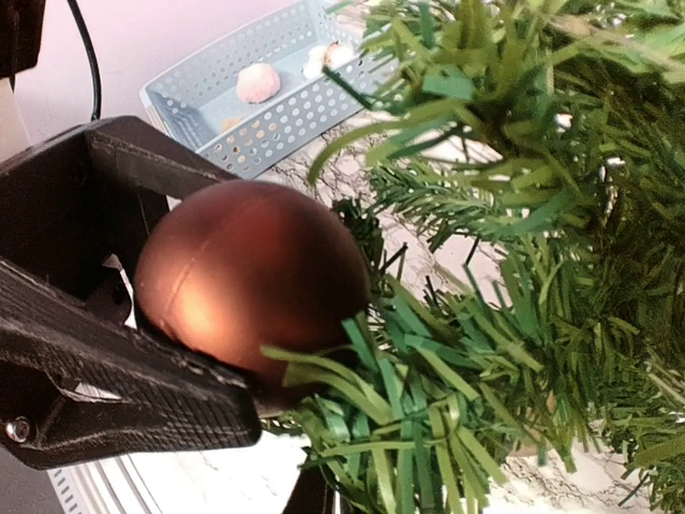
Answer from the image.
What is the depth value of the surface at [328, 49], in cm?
45.7
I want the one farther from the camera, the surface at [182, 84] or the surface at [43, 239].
surface at [182, 84]
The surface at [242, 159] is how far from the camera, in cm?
37.3
